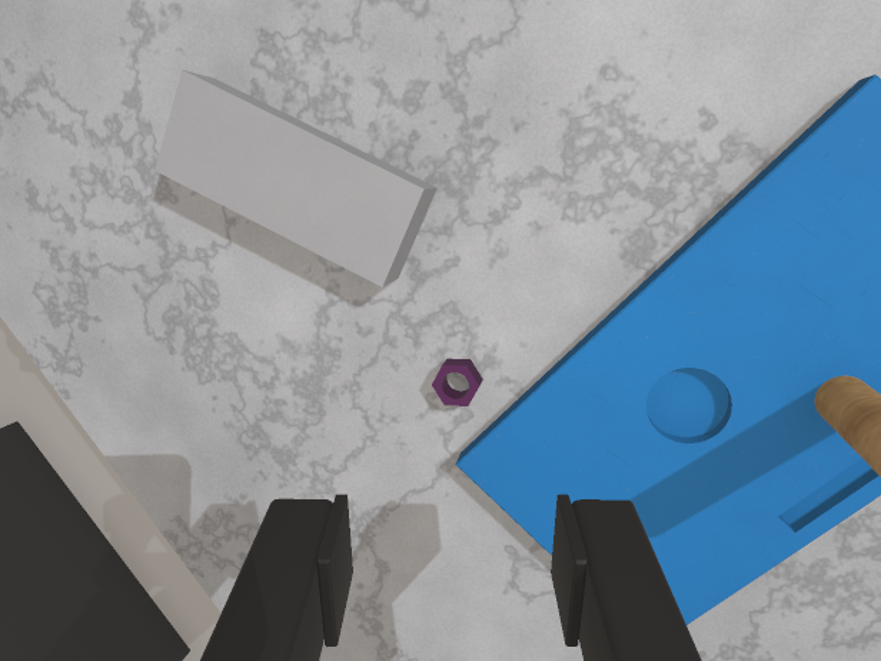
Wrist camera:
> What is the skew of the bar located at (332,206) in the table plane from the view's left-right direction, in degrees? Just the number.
24
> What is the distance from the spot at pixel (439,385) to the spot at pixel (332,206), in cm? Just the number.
6.1
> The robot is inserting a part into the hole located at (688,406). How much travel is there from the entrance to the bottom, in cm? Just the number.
0.4
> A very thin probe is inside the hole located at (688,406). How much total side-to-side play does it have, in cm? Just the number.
2.2
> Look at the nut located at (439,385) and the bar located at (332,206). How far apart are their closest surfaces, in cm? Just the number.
2.9
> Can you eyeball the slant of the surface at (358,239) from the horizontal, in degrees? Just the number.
0
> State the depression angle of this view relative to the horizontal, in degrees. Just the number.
70
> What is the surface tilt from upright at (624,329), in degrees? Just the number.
90
